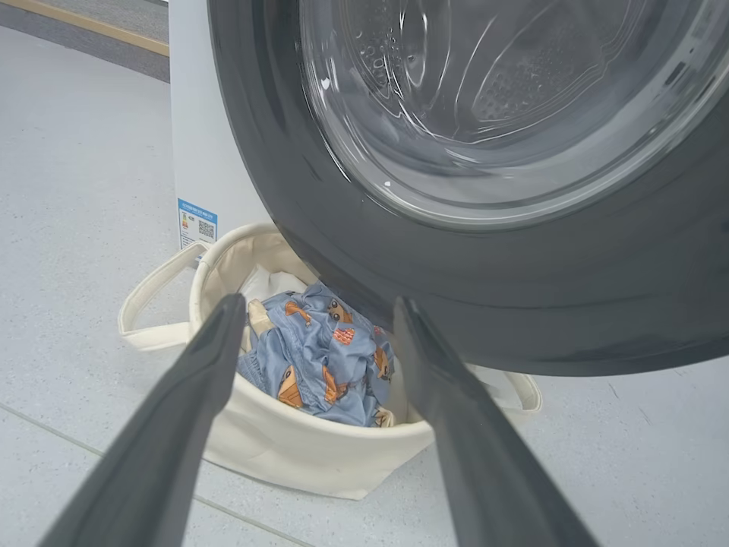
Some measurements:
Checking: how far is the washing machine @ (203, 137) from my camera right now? The camera is 452 millimeters from the washing machine @ (203, 137).
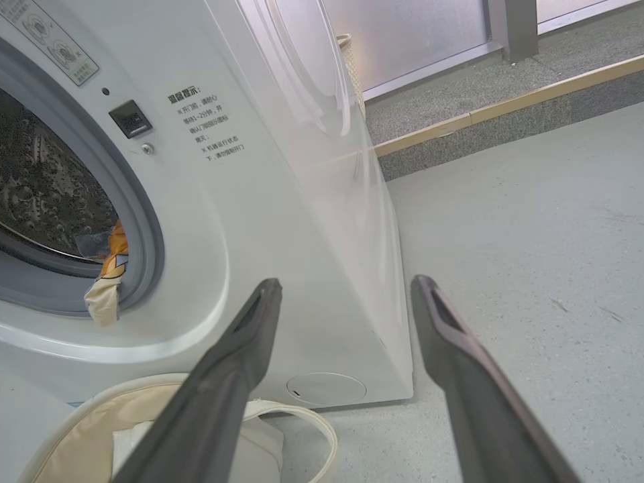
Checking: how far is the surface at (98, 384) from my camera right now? The camera is 511 millimeters from the surface at (98, 384).
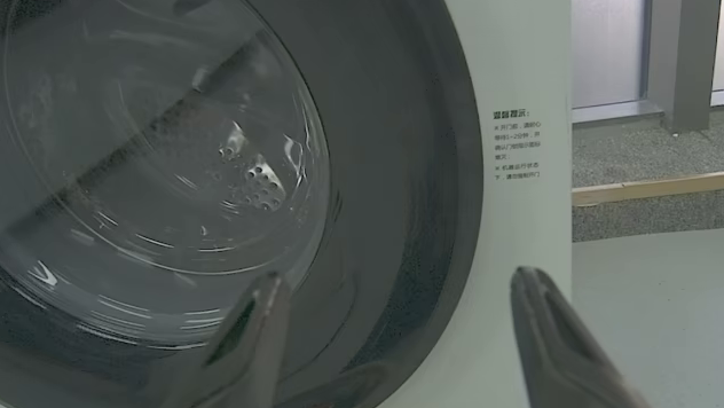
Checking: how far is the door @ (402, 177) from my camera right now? The camera is 340 millimeters from the door @ (402, 177).
